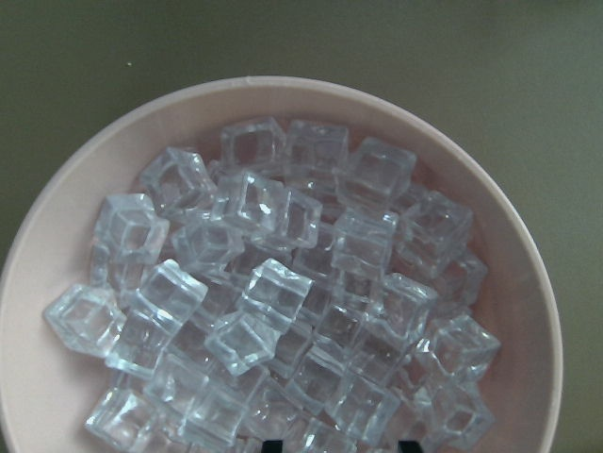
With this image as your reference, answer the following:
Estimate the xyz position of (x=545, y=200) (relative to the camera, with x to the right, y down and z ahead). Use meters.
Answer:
(0.133, -0.013, 0.238)

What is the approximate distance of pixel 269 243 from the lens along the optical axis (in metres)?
0.185

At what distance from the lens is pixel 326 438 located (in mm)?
204

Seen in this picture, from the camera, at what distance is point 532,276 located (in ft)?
0.489

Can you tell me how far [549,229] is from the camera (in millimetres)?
239

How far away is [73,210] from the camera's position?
0.165 m

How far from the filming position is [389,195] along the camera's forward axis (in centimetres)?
16.9

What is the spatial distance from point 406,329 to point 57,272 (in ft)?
0.471

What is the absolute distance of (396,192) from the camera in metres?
0.168

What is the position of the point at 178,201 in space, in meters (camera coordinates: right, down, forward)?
(-0.052, -0.010, 0.181)

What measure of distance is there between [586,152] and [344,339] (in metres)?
0.167

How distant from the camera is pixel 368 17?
0.238m

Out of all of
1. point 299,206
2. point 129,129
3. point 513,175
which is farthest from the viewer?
point 513,175

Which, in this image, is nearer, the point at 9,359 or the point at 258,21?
the point at 9,359

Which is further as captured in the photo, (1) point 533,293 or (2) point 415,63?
(2) point 415,63

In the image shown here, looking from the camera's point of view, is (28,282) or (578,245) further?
(578,245)

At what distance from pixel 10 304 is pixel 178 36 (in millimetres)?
165

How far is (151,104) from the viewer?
0.146 metres

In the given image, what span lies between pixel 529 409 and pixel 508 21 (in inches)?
7.63

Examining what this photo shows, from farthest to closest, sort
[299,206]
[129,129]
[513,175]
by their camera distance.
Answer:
[513,175] > [299,206] > [129,129]

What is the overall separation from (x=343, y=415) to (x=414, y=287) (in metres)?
0.072

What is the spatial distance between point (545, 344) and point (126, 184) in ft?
0.559

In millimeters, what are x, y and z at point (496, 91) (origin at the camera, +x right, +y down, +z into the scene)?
(105, -73, 236)
